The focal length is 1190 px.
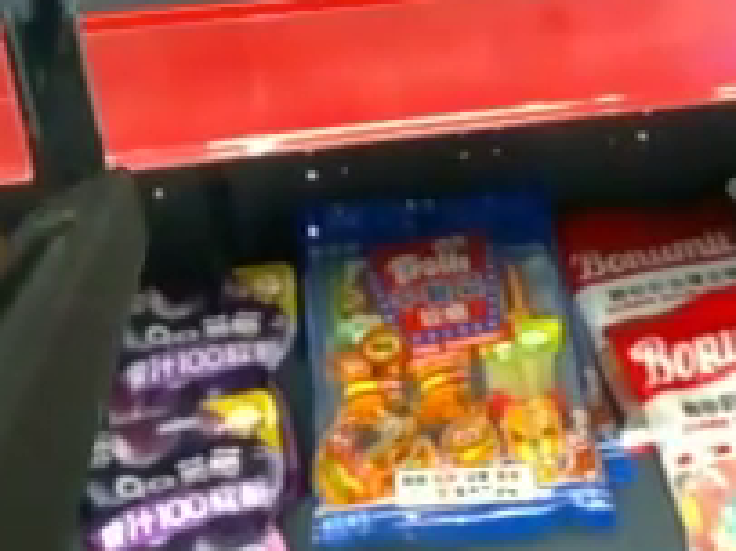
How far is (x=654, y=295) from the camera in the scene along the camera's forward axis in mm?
710

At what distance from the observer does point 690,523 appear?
0.631 m

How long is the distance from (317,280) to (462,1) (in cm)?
43.0

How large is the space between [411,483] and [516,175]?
0.784 feet

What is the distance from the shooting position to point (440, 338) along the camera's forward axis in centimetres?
69.2

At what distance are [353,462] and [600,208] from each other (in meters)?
0.267

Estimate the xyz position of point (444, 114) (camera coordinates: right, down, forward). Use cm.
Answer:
(2.1, -4.3, 31.7)

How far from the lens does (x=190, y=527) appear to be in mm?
645

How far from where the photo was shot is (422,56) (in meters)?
0.311

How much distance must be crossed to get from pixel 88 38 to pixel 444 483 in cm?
38.6

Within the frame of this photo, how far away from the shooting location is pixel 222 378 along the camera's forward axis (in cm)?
70.3

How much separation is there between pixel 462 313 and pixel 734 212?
209 mm

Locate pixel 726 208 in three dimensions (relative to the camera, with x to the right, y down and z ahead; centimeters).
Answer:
(24.2, -4.4, 77.0)

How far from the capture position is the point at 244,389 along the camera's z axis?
2.290 feet

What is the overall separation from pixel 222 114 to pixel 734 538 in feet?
1.419

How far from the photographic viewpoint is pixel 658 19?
31.1 cm

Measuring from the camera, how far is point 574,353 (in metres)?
0.688

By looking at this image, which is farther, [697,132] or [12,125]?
[697,132]

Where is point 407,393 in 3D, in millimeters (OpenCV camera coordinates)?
(25, 67, 670)

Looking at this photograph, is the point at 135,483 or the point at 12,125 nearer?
the point at 12,125
